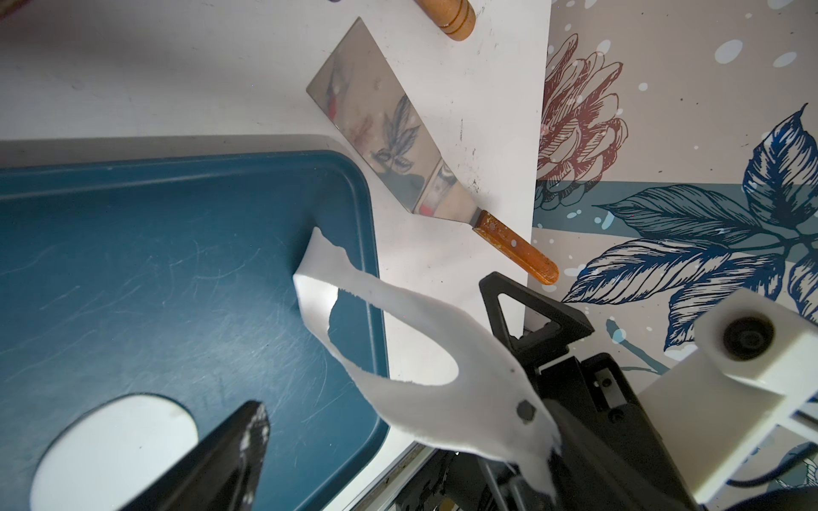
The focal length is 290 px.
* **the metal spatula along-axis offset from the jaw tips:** 0.184 m
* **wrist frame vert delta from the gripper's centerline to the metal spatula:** up 0.091 m
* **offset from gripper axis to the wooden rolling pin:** right 0.042 m, up 0.143 m
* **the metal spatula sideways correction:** left 0.036 m
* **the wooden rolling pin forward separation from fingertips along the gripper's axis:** 0.241 m
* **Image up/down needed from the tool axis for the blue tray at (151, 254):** up
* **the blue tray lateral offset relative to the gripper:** left 0.128 m
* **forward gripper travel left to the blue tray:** 0.067 m
